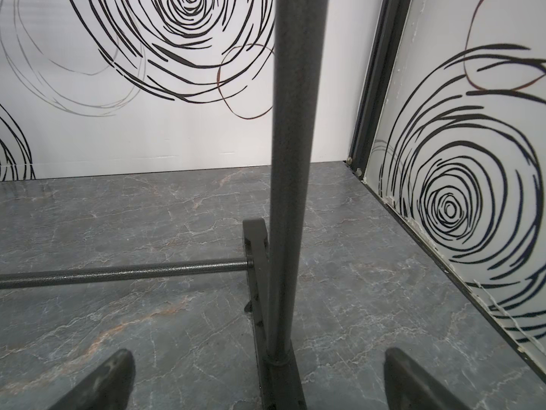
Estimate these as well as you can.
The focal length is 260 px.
* **closer to camera (point (x=51, y=237) vs point (x=269, y=361)):** Point (x=269, y=361)
* **camera range to point (x=377, y=338):** 22 cm
* **closest to lens, point (x=247, y=175) or point (x=7, y=271):** Point (x=7, y=271)
* **point (x=316, y=255) depth value:** 30 cm
* **camera depth of point (x=3, y=387):** 17 cm
